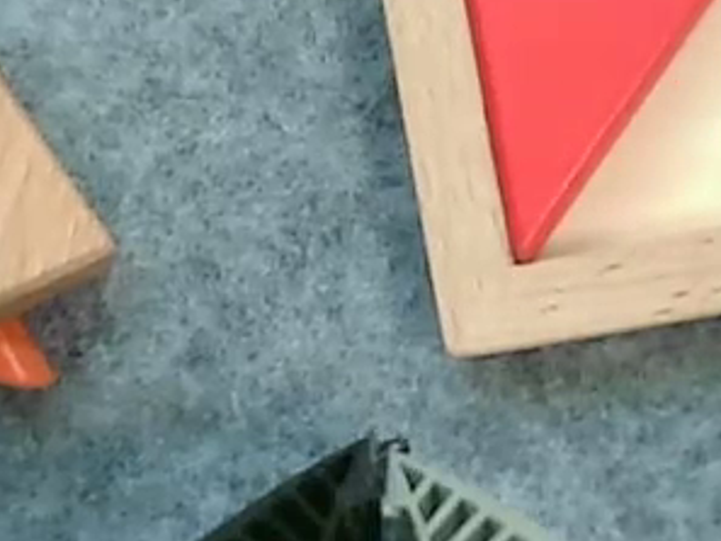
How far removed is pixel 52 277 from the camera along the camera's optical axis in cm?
13.3

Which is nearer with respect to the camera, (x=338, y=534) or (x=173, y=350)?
(x=338, y=534)

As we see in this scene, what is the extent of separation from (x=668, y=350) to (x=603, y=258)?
1.6 centimetres

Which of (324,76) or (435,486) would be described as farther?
(324,76)

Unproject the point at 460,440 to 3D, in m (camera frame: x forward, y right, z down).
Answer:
(0.133, 0.012, 0.021)

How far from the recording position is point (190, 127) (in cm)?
14.3

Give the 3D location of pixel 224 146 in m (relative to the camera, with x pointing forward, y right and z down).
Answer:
(0.142, -0.017, -0.016)

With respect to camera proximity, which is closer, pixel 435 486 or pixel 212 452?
pixel 435 486

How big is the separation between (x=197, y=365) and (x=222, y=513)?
0.02 m

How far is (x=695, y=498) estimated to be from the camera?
0.414 ft

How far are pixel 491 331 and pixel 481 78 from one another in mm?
29

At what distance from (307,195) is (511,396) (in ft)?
0.12

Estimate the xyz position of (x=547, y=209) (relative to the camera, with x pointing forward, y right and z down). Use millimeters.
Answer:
(123, 21, -7)

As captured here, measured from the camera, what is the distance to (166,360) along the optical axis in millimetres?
141

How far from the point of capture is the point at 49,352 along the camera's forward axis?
14.4 centimetres

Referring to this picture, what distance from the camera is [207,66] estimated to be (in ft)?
0.47

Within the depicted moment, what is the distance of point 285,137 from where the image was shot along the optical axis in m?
0.14

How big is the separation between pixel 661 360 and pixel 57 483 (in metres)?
0.08

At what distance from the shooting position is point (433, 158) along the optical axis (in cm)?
12.7

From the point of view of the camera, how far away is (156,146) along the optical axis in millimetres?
144

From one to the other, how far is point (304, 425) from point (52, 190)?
42 mm
